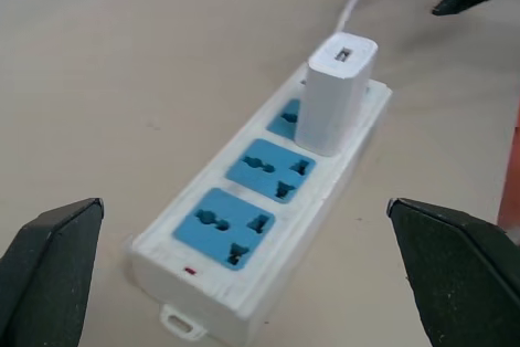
The maximum extent of the white charger seen at (338, 93) is roughly 6cm.
The image puts the white charger seen at (338, 93) at a depth of 19cm.
Between the power strip seen at (265, 219) and the white charger seen at (338, 93), the distance is 6cm.
